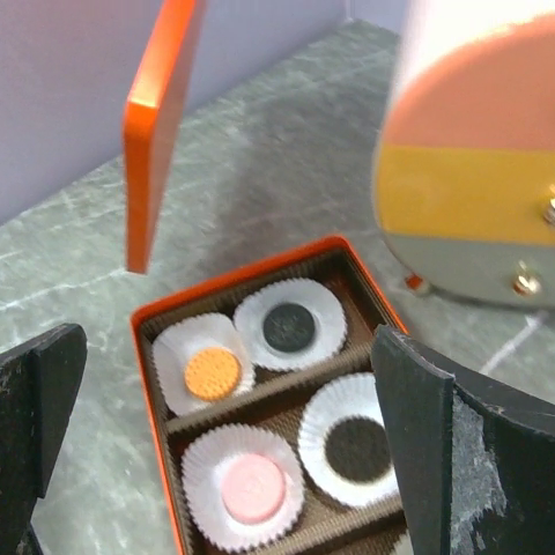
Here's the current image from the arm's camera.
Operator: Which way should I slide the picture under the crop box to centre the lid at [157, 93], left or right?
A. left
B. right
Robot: B. right
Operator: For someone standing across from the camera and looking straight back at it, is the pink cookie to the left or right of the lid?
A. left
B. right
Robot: A. left
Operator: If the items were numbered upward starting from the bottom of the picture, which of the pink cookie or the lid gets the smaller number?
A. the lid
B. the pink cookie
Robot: B. the pink cookie
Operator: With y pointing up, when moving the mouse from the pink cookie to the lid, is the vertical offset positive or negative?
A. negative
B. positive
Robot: B. positive
